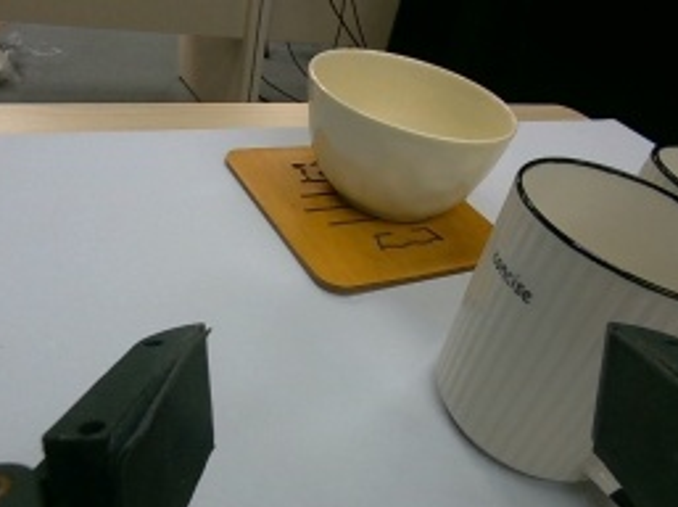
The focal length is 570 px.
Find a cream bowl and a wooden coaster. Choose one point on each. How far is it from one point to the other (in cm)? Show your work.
Cream bowl: at (394, 162), depth: about 28.7 cm
Wooden coaster: at (360, 254), depth: about 30.1 cm
Gap in the image plane: about 4.8 cm
Depth gap = 30.1 - 28.7 = 1.4 cm
Total distance = sqrt(gap in the image plane^2 + depth gap^2) = sqrt(4.8^2 + 1.4^2) = 5.0 cm
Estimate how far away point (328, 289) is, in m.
0.278
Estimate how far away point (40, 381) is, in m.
0.201
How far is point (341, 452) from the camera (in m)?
0.209
